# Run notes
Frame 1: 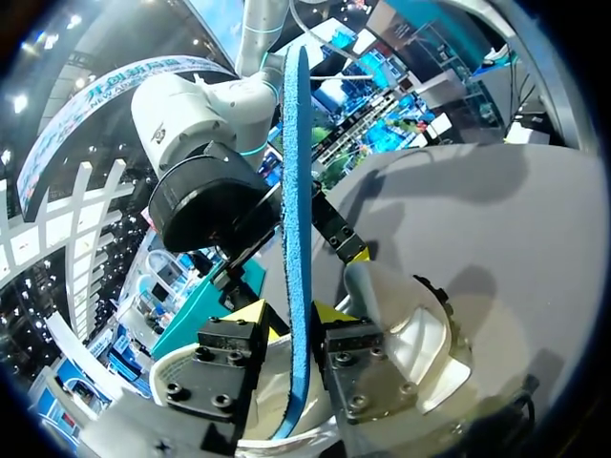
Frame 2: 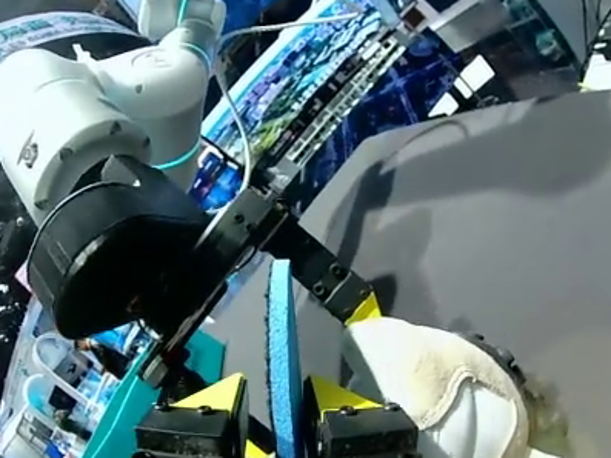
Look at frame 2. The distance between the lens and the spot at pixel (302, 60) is 210 centimeters.
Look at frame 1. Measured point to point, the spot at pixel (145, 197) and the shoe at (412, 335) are 749 centimeters apart.
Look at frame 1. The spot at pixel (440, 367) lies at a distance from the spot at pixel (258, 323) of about 11 centimeters.
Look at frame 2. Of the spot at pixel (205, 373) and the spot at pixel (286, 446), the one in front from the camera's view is the spot at pixel (286, 446).
